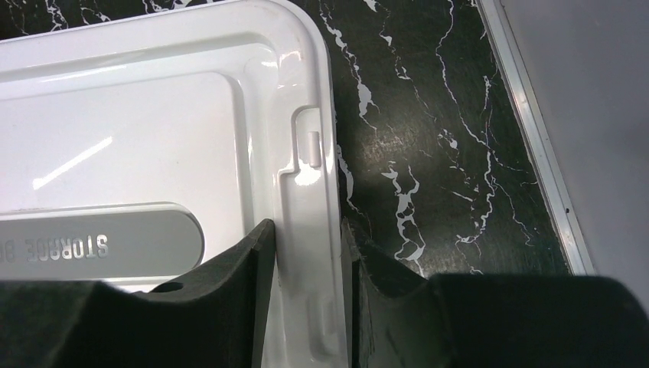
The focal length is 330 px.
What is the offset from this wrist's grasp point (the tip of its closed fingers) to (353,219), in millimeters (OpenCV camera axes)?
(33, 11, 142)

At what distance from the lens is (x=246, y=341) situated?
0.270ft

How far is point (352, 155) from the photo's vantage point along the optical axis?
29.0 centimetres

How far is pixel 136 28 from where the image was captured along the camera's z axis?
151 mm

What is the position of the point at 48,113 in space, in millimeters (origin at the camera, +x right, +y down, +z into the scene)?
(-138, -37, 164)

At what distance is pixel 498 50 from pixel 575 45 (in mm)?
56

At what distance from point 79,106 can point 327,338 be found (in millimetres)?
160

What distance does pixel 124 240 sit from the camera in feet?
0.512

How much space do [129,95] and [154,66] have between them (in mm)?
19

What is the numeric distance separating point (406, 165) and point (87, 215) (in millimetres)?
224

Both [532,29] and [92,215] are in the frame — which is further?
[532,29]

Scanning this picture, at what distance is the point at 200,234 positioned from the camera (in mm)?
150

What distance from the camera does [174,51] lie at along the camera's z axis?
0.497 ft

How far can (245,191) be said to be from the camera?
0.485ft

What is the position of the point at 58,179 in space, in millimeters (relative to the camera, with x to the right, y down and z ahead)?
(-132, -4, 162)

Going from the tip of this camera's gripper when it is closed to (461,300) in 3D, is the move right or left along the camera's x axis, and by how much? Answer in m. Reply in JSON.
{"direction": "right", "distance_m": 0.021}

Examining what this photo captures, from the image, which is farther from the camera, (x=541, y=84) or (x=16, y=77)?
(x=541, y=84)

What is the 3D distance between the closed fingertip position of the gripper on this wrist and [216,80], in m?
0.078

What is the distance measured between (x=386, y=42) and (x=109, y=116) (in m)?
0.219

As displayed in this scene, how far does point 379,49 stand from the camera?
283 millimetres

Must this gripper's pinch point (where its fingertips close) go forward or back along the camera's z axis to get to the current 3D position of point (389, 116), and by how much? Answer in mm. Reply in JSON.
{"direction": "forward", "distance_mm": 135}

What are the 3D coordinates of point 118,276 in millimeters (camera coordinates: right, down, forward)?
(-99, 42, 157)

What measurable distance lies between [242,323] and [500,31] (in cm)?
29.6

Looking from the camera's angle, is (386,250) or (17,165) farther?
(386,250)

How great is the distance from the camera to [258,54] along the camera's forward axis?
5.82 inches
